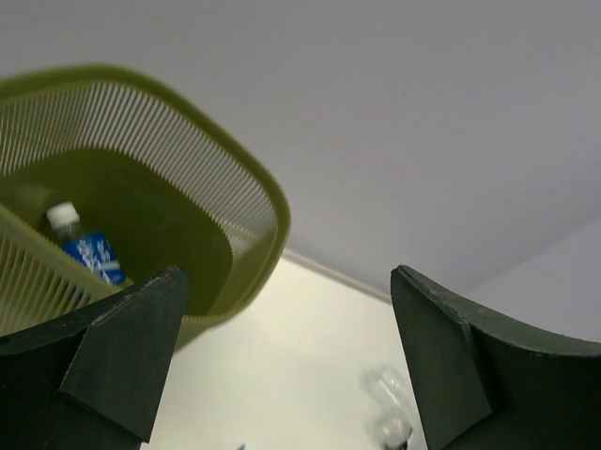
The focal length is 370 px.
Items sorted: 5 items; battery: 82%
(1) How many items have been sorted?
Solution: 5 items have been sorted.
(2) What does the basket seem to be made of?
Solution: Plastic
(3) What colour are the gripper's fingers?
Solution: Black or very dark grey
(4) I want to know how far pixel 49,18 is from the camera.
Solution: about 0.497 metres
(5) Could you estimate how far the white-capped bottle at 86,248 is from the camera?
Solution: about 0.426 metres
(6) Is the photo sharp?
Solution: No, it looks soft and rather blurry, especially towards the right.
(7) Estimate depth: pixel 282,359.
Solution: about 0.655 metres
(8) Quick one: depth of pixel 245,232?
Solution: about 0.427 metres
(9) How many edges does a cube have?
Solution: A cube has 12 edges.
